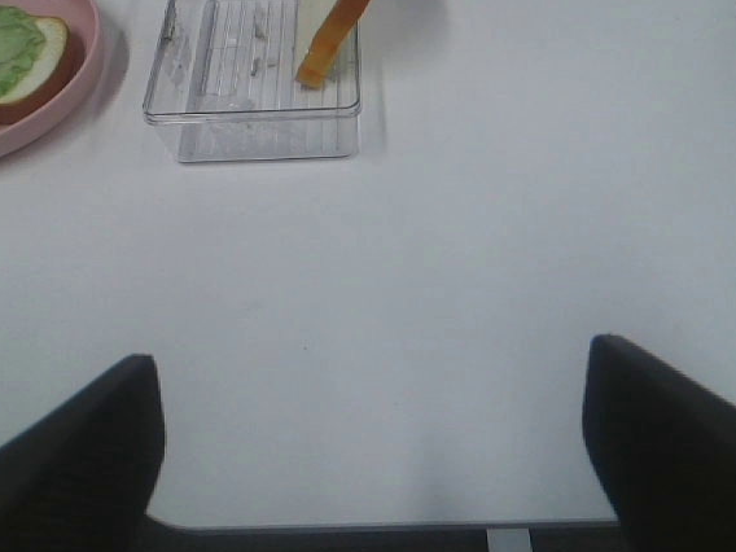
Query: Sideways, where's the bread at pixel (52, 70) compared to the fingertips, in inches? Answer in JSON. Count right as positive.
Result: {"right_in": -8.1}
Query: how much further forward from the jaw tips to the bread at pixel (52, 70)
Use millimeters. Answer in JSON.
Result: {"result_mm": 362}
